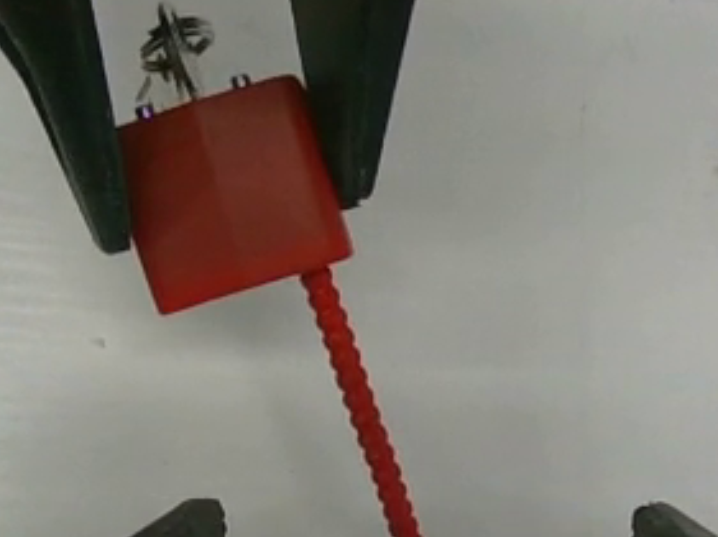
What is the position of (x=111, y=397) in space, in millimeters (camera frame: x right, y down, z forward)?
(-55, 29, 227)

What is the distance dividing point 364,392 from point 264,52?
0.116m

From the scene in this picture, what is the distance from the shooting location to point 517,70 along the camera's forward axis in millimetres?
277

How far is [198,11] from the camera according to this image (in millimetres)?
254

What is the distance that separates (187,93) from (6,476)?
0.100 metres

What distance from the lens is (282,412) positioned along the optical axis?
0.779 feet

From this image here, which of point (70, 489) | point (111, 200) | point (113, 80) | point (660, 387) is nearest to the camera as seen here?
point (111, 200)

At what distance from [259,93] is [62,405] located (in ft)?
0.320

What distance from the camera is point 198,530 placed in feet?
0.442

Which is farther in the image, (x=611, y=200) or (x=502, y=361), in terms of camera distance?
(x=611, y=200)

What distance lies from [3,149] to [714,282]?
189 mm

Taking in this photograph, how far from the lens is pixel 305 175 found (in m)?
0.162

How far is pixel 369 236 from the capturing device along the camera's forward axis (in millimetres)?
254

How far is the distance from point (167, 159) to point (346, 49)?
0.034 m

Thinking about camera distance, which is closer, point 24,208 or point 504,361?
point 24,208

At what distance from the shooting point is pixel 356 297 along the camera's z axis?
9.81 inches

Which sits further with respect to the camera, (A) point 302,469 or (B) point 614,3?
(B) point 614,3

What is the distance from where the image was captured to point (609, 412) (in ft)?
0.861

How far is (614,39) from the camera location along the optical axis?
289 mm

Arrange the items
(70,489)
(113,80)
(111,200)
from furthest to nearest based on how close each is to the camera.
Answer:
(113,80)
(70,489)
(111,200)

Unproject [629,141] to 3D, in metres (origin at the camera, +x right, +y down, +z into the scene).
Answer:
(0.076, -0.035, 0.283)

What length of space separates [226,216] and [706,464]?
170 mm

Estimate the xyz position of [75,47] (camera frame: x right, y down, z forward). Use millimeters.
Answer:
(-35, -27, 131)
